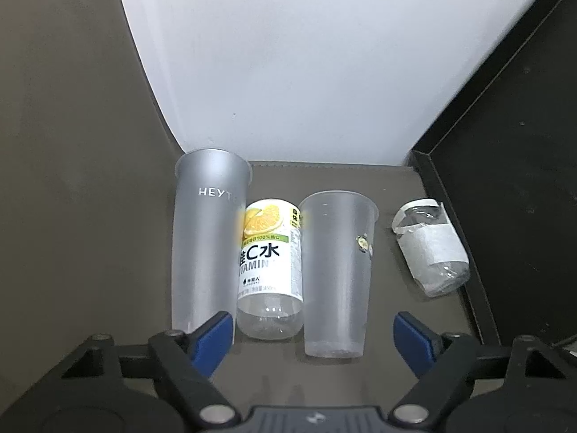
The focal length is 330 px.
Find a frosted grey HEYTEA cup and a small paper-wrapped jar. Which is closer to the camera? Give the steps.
Frosted grey HEYTEA cup: pixel (208, 244), depth ≈ 27.9 cm
Small paper-wrapped jar: pixel (432, 248), depth ≈ 33.8 cm
Compare the depths: 27.9 < 33.8
Closer: frosted grey HEYTEA cup
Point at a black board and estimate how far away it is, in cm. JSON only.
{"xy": [542, 173], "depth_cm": 31.3}
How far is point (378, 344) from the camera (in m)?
0.319
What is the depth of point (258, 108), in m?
0.402
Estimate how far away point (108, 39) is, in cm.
19.9
